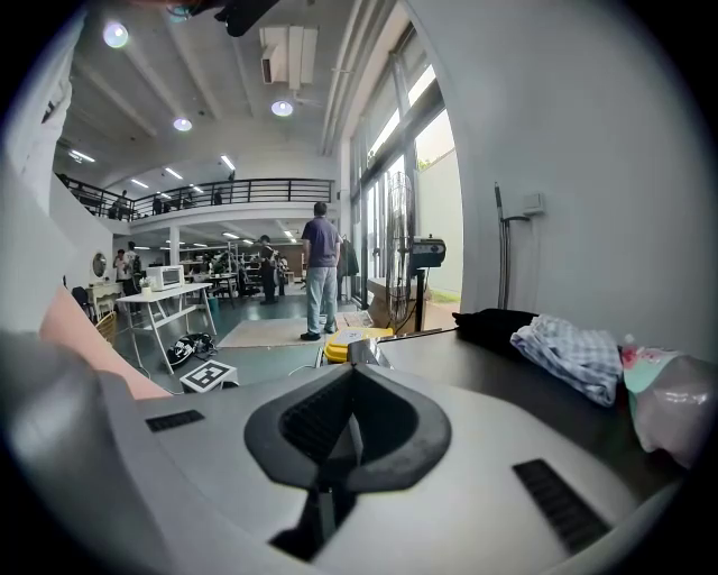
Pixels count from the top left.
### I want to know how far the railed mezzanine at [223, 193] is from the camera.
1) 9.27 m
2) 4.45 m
2) 4.45 m

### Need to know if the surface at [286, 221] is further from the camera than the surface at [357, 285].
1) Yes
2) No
1) Yes

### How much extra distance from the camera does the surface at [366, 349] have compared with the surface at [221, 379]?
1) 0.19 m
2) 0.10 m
2) 0.10 m

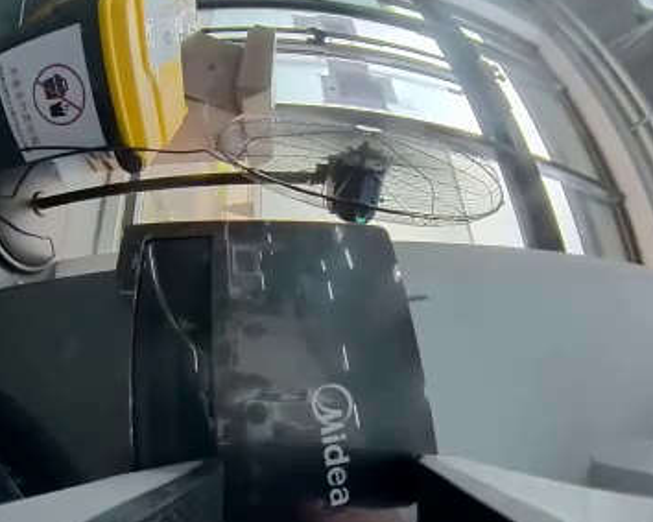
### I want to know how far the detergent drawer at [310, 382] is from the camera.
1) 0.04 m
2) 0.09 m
2) 0.09 m

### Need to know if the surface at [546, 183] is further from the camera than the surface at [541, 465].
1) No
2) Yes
2) Yes

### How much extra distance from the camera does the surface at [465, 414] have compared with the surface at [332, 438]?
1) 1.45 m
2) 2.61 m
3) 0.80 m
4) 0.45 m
3) 0.80 m

